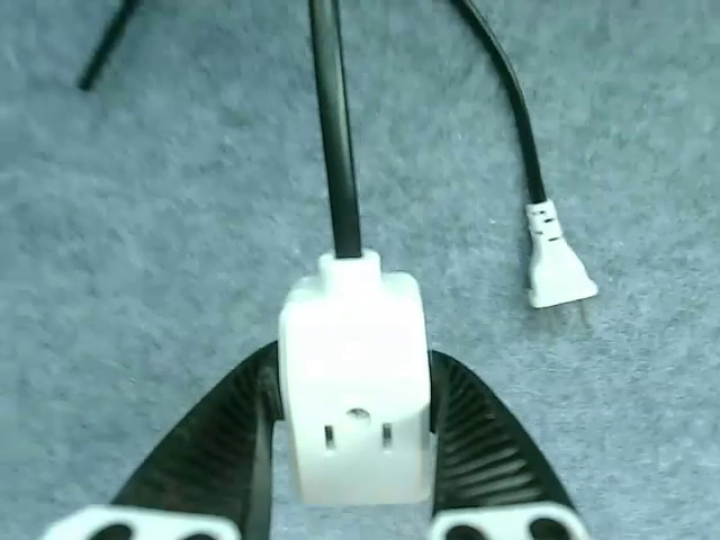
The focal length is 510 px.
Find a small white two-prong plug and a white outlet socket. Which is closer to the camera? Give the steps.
Small white two-prong plug: pixel (557, 263), depth ≈ 19.4 cm
White outlet socket: pixel (354, 381), depth ≈ 11.0 cm
Depths: 11.0 < 19.4
Closer: white outlet socket
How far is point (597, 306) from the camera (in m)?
0.205
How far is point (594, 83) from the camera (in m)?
0.170
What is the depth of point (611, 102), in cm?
17.3
